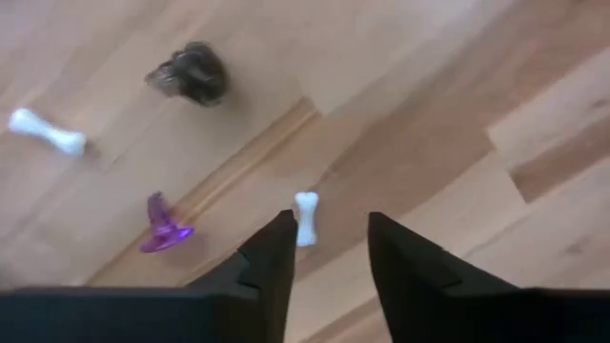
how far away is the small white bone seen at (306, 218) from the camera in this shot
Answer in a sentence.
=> The camera sees the small white bone seen at (306, 218) at a depth of 139 mm.
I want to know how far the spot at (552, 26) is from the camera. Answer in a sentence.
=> The spot at (552, 26) lies at roughly 112 mm from the camera.
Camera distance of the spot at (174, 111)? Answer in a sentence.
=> Measured from the camera, the spot at (174, 111) is 118 mm away.
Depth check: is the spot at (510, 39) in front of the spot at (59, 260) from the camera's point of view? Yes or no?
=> Yes
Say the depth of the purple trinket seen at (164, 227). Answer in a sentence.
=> Along the camera's viewing axis, the purple trinket seen at (164, 227) is 136 mm out.
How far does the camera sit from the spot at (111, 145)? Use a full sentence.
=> The distance between the camera and the spot at (111, 145) comes out to 122 mm.
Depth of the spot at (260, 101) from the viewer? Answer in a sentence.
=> The camera is separated from the spot at (260, 101) by 118 mm.
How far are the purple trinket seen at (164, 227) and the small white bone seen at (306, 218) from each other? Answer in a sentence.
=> distance from the purple trinket seen at (164, 227) to the small white bone seen at (306, 218) is roughly 63 mm
